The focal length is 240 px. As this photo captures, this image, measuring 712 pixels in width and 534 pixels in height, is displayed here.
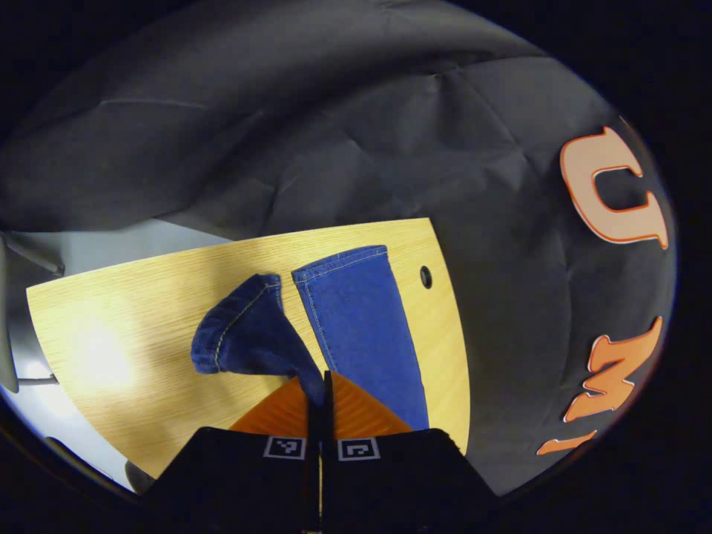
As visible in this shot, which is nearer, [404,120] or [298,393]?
[298,393]

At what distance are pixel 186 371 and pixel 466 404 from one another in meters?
0.92

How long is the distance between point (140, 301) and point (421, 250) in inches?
23.56

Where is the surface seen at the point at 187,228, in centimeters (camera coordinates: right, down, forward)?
(-75.7, -21.2, 86.8)

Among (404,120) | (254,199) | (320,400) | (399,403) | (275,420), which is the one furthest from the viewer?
(254,199)

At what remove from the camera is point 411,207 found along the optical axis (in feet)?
2.37

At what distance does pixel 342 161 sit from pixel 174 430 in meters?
0.79

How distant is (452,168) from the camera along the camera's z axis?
0.57 m

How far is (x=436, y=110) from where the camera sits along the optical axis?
47.3 centimetres

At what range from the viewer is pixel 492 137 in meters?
0.45

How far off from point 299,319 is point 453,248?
21.61 inches

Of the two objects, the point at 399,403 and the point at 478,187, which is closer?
the point at 399,403

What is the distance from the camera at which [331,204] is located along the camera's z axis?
30.51 inches

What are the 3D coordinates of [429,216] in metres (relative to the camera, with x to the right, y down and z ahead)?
(0.232, -0.179, 0.706)

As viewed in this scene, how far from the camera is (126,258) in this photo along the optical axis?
642mm

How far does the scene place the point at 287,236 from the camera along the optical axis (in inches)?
12.54

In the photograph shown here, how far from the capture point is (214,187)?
2.222ft

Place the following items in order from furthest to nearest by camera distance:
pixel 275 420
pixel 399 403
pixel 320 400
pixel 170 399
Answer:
pixel 399 403 > pixel 170 399 > pixel 320 400 > pixel 275 420

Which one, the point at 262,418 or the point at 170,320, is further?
the point at 170,320

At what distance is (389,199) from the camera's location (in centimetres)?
73.1

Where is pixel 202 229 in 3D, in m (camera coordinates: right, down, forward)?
(-0.686, -0.201, 0.897)

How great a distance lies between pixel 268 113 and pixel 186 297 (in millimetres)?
506

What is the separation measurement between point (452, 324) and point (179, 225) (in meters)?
1.17
